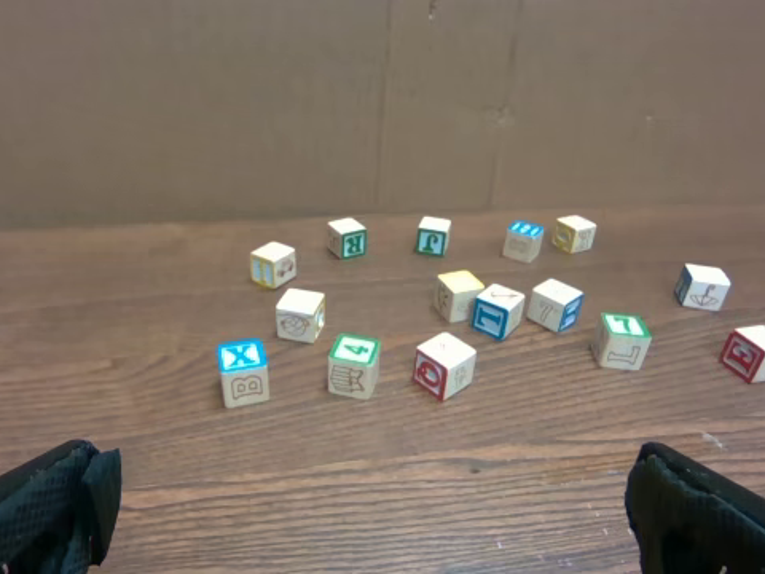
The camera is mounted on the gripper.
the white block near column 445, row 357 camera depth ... 0.348 m.
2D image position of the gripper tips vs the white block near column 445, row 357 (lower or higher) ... Lower.
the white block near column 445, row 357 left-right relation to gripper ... Right.
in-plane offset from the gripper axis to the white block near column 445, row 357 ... Right by 0.062 m, then down by 0.123 m.
